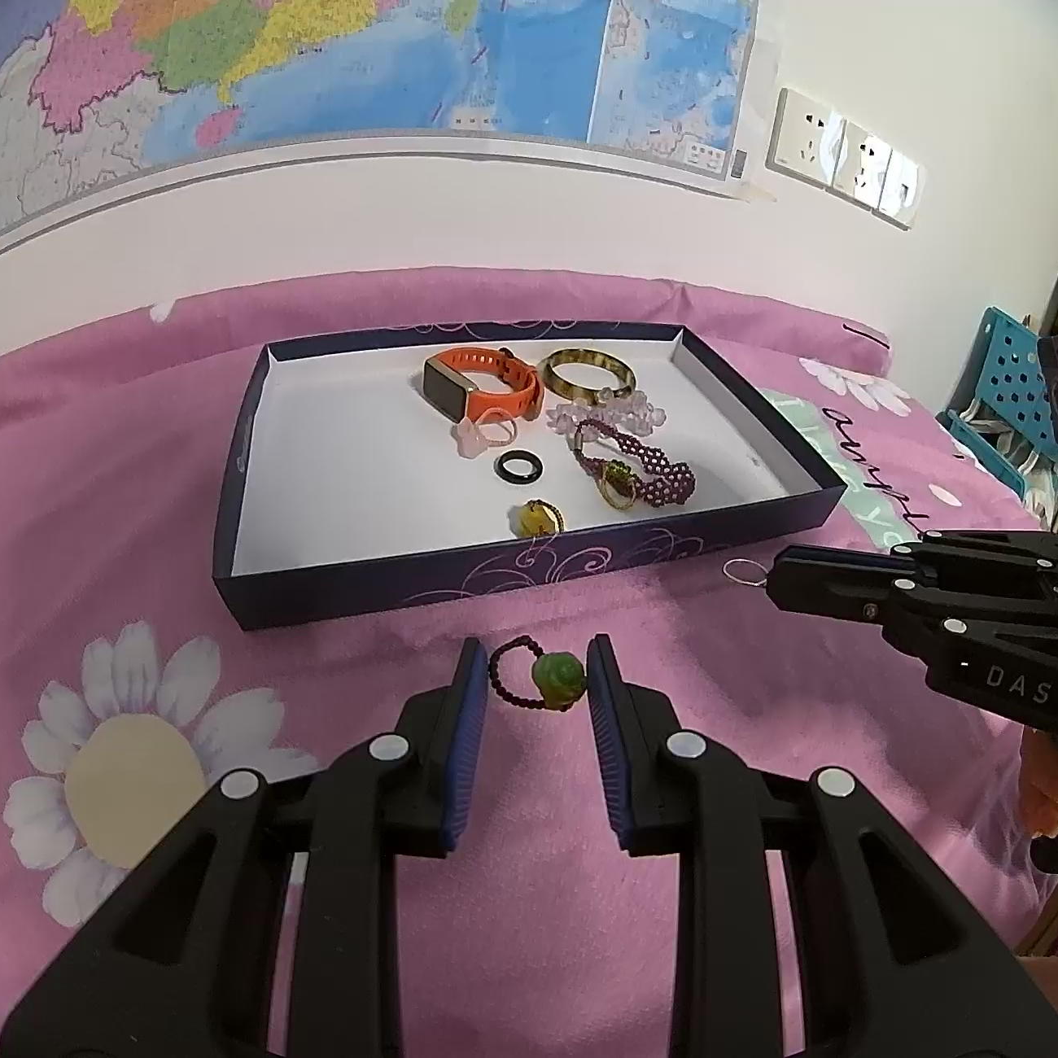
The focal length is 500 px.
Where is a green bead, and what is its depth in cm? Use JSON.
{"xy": [558, 677], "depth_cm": 12.1}
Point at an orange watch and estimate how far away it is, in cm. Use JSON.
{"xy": [445, 383], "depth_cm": 26.0}
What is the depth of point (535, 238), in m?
0.35
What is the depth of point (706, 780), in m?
0.07
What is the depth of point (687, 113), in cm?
29.1
